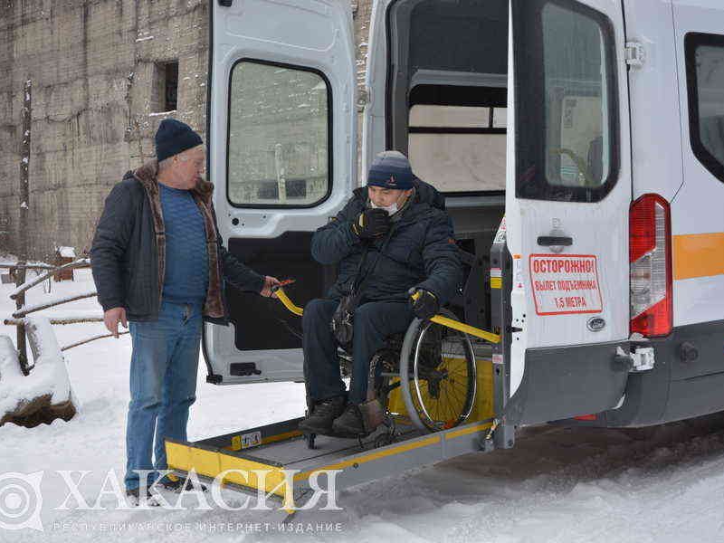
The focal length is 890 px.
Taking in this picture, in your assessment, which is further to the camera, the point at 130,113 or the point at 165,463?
the point at 130,113

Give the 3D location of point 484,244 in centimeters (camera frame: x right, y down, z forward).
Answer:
(77, -17, 555)

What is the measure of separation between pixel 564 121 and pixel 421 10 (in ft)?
6.34

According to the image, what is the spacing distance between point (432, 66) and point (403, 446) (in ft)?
9.18

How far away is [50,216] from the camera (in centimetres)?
1929

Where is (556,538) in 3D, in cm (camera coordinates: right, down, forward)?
(73, 101, 334)

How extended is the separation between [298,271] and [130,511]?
5.03 feet

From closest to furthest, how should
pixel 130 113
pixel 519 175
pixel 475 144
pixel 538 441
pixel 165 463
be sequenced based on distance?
pixel 519 175 < pixel 165 463 < pixel 538 441 < pixel 475 144 < pixel 130 113

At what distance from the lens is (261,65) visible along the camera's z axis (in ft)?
15.2

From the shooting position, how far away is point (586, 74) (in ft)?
11.8

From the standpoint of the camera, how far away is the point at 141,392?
157 inches

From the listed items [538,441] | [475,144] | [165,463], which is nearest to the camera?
[165,463]

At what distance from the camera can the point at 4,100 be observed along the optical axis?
67.4 ft

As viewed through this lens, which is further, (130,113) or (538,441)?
(130,113)

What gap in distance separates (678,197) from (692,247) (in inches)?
8.7

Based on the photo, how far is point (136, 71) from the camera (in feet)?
54.8

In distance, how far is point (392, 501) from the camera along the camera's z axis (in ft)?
12.9

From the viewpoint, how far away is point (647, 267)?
3654 mm

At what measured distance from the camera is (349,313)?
12.9 feet

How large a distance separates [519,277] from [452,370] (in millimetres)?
869

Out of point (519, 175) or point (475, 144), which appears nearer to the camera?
point (519, 175)

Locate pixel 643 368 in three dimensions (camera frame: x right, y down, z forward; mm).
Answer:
(1166, 404, 3660)

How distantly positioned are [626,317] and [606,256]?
0.94 ft
